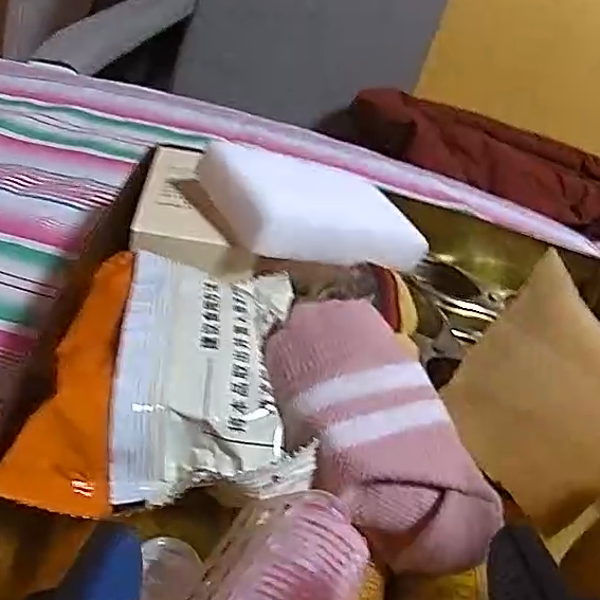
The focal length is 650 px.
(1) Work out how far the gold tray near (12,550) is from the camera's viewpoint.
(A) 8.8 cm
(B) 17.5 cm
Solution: (B)
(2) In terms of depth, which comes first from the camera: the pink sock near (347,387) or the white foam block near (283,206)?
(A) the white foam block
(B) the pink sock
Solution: (B)
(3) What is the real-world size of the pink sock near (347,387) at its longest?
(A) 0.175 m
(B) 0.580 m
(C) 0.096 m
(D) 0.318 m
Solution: (C)
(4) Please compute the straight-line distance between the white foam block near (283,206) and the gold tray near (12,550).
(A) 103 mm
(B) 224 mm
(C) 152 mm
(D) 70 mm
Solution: (C)
